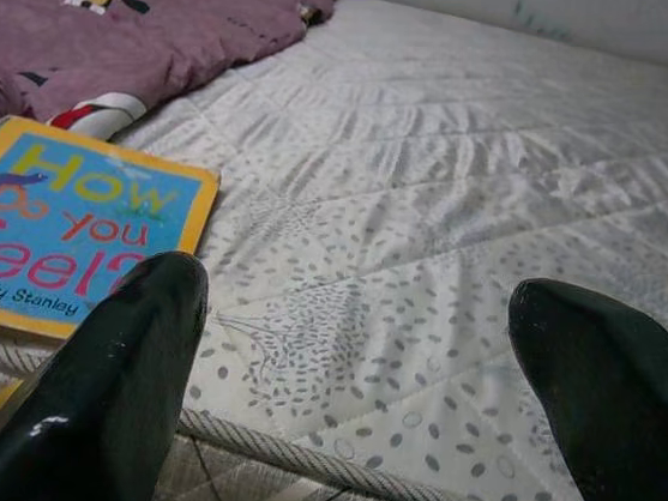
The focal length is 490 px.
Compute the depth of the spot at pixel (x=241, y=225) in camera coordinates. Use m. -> Roughly 0.358 m.
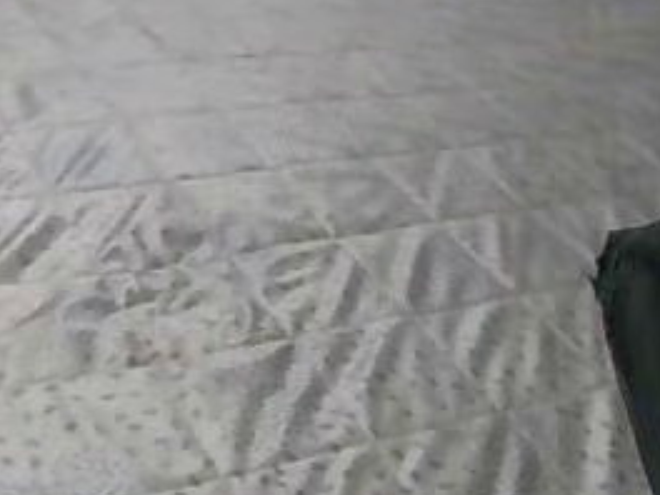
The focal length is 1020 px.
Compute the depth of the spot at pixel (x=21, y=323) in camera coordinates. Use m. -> Roughly 0.608 m.
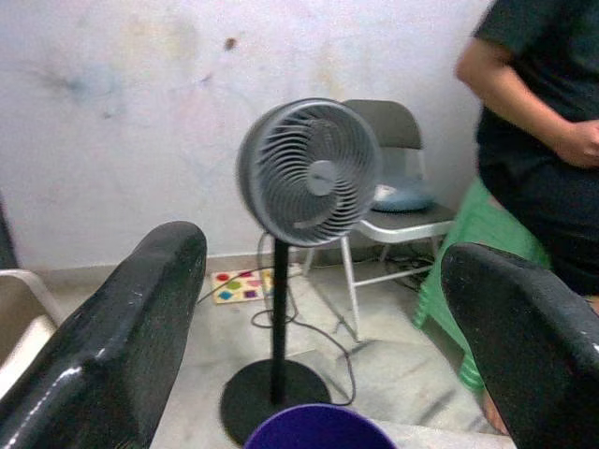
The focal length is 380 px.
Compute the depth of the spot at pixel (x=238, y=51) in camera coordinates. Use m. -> Roughly 1.179 m.
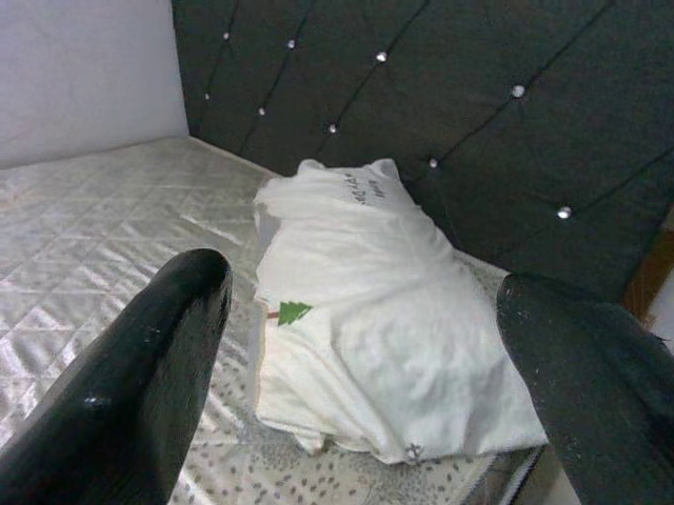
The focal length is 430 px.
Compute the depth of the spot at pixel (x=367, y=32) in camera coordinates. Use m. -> Roughly 0.862 m.
